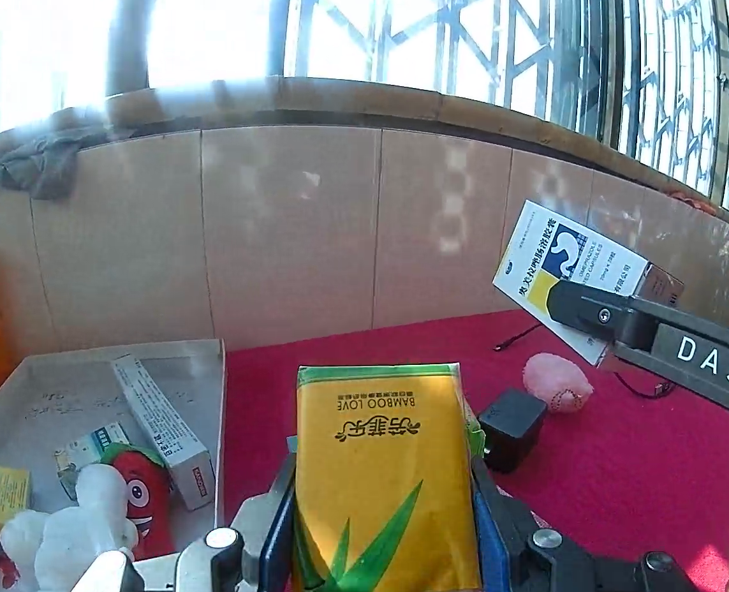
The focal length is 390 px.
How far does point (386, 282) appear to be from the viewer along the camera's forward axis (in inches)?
19.44

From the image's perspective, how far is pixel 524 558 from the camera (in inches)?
2.53

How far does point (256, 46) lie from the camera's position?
19.06 inches

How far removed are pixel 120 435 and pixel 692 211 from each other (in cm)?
122.3

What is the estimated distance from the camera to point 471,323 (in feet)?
1.756

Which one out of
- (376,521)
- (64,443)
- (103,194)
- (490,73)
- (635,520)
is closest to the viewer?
(376,521)

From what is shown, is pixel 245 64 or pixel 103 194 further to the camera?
pixel 245 64

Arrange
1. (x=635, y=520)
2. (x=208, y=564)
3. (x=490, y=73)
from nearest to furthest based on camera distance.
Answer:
(x=208, y=564)
(x=635, y=520)
(x=490, y=73)

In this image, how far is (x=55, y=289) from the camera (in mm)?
335

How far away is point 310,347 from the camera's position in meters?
0.456

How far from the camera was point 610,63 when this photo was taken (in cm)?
62.5

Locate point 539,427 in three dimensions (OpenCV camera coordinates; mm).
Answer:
(148, 107, 294)

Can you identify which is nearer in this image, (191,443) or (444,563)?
(444,563)

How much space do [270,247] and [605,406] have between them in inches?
15.87

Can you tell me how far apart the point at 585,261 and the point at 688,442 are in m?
0.317

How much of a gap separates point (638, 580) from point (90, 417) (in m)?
0.410

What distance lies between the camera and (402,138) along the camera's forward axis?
17.33 inches

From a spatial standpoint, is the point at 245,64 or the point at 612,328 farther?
the point at 245,64

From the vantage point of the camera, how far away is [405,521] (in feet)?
0.277

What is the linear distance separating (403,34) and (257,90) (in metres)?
0.383

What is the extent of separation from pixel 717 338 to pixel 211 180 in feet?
1.362

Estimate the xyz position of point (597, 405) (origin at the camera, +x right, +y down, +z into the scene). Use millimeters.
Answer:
(248, 108, 352)

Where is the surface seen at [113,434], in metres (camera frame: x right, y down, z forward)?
(-0.199, 0.099, 0.248)
